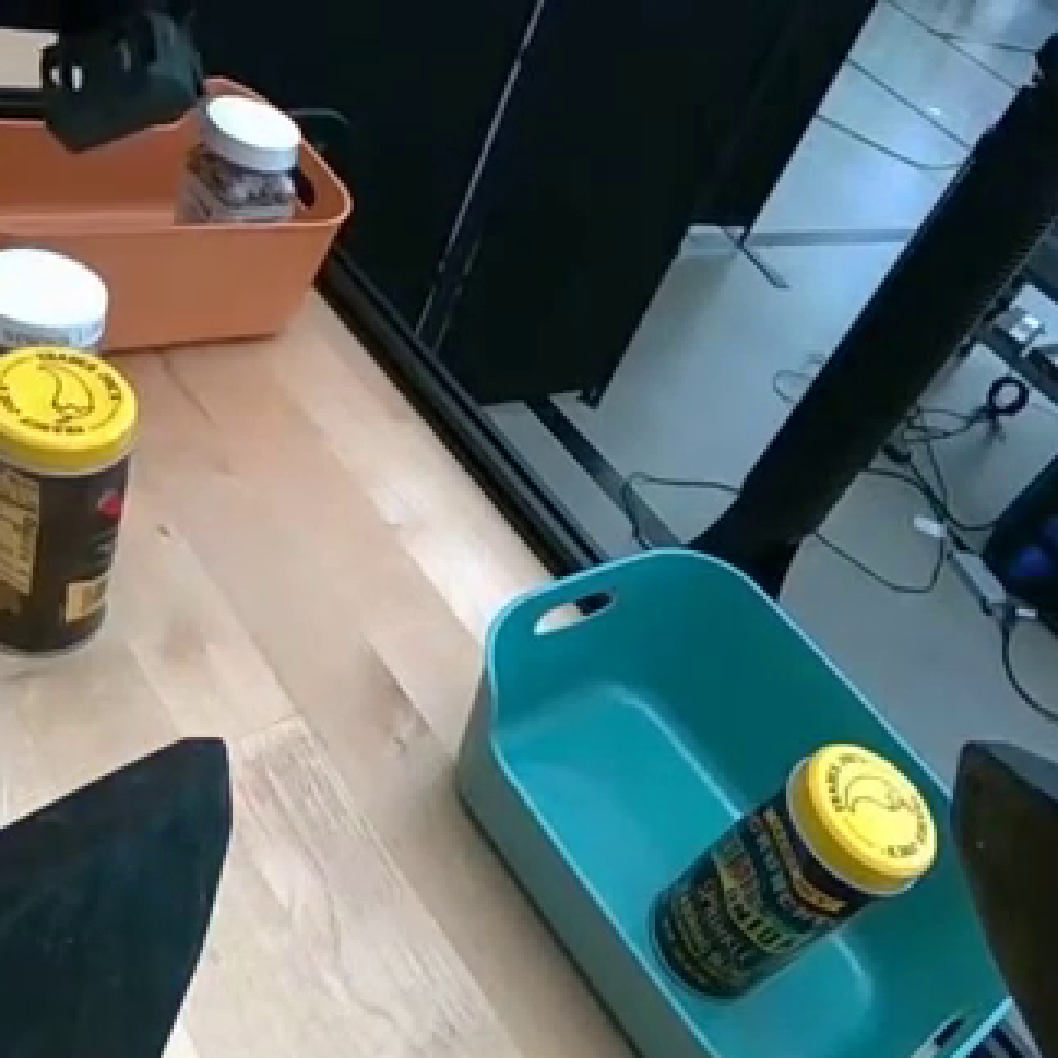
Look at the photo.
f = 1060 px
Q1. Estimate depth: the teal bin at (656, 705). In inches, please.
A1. 18.7 in

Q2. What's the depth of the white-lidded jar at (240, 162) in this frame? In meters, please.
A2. 0.490 m

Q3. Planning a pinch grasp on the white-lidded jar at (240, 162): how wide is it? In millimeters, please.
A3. 50 mm

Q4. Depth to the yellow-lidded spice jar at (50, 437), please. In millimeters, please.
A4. 325 mm

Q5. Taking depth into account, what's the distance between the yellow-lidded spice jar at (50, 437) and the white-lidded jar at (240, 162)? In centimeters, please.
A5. 22.6 cm

